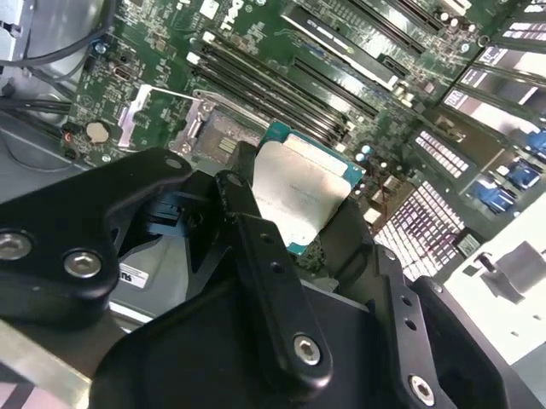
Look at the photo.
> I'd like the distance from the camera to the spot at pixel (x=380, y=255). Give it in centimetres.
Around 11.6cm.
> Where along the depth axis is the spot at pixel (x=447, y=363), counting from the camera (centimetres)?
Around 9.6cm.
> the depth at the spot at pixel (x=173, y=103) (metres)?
Around 0.310m.
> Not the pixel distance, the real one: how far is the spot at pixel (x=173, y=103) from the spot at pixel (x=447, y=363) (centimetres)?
Around 29.1cm.
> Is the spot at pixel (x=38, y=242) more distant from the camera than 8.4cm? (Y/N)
N.
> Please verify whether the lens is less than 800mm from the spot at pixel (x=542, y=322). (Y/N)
Y.
